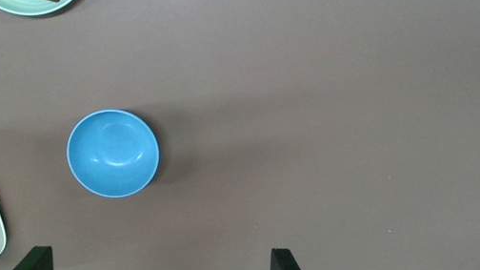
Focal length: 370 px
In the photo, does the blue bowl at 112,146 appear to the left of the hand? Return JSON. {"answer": true}
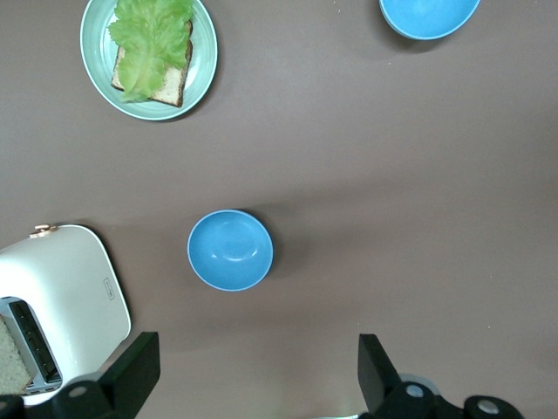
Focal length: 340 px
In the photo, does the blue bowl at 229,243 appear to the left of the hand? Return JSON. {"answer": true}
